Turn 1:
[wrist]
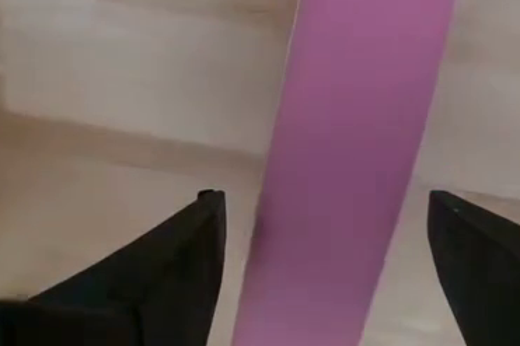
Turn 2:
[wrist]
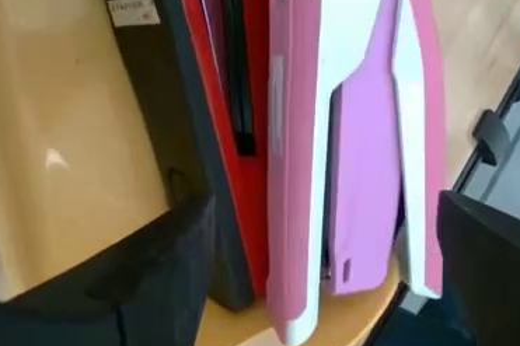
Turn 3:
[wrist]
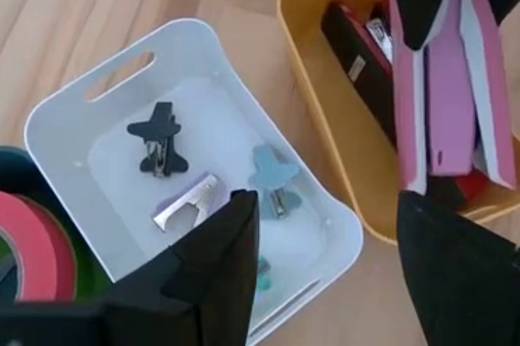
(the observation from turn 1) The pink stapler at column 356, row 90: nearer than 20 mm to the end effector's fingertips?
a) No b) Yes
a
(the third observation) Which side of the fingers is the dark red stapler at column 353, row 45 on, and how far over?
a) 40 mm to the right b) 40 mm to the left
a
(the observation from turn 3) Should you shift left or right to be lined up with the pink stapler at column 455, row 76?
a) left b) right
b
